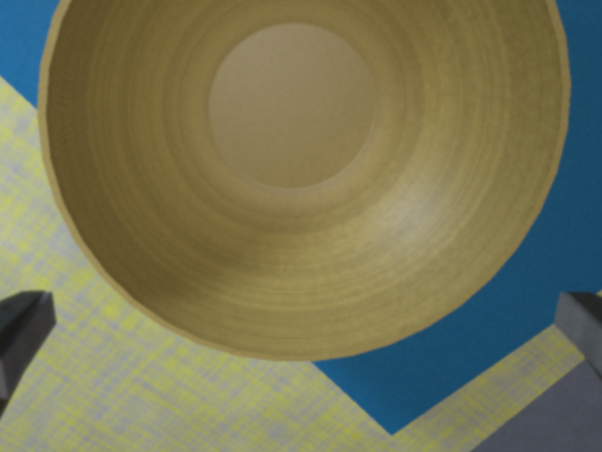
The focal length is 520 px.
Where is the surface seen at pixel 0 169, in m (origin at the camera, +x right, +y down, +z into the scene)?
(-0.150, -0.028, 0.248)

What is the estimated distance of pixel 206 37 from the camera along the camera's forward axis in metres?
0.227

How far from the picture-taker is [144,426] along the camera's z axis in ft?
1.059

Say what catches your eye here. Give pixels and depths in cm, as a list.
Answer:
- bowl (303,104): 24.8 cm

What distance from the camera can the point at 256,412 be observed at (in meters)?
0.327

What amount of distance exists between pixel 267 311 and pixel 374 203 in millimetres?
76

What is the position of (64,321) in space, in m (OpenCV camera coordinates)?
(-0.133, 0.054, 0.287)

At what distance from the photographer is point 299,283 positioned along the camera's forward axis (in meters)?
0.256

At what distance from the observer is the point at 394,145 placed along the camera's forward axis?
259 mm

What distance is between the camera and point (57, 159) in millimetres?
186

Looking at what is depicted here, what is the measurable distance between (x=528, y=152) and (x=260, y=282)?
13.2cm

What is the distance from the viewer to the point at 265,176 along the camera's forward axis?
0.261 metres

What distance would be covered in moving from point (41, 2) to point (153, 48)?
59mm

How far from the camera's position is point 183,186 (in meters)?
0.247
